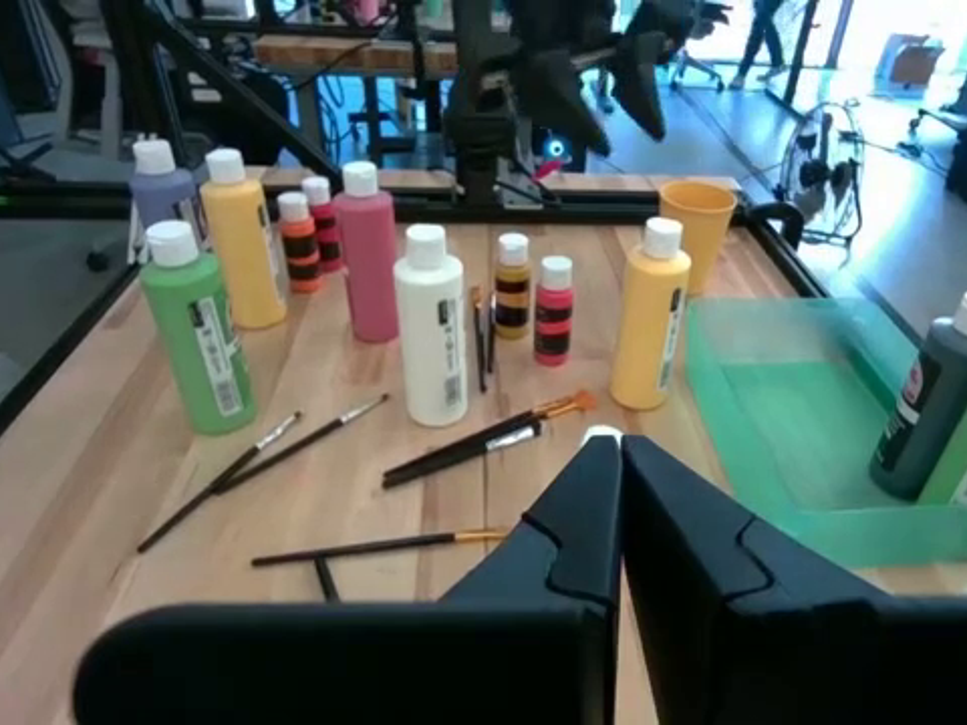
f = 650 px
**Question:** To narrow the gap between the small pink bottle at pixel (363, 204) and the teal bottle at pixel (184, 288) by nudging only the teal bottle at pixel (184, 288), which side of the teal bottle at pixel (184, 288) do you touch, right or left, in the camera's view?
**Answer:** Left.

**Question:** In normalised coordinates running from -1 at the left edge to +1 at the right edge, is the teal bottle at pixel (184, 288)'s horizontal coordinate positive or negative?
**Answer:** Negative.

